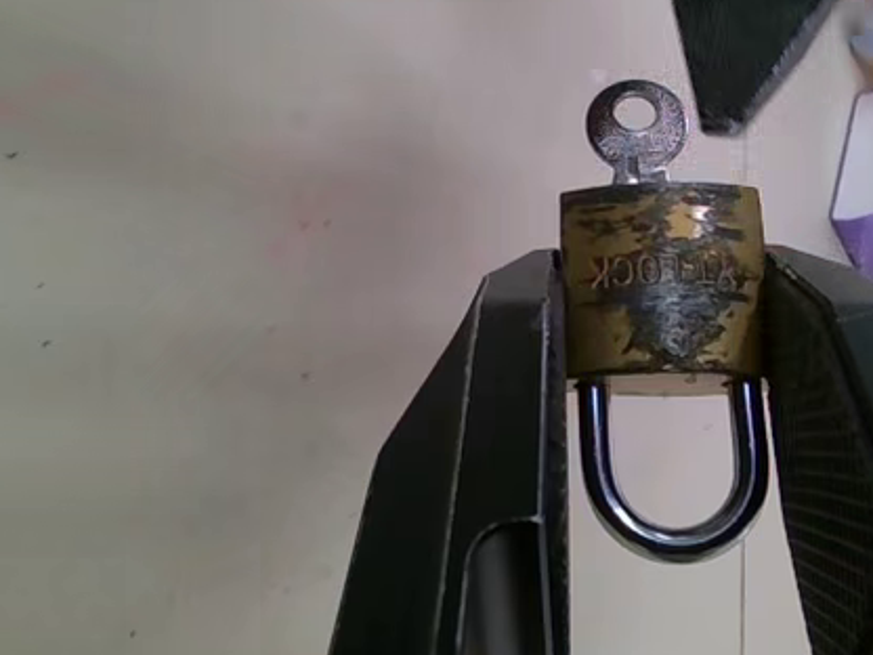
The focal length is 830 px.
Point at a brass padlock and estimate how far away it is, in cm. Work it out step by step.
Position in the image: (662, 257)
Edge pixels: (659, 86), (668, 558)
Size in the image = √((668 − 659)² + (558 − 86)²) = 472 px
Physical size ≈ 5.5 cm
Depth = focal length × physical size ÷ size in the image = 830 × 5.5 ÷ 472 = 9.7 cm
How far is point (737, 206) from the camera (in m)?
0.094
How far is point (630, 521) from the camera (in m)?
0.086
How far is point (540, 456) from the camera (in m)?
0.064
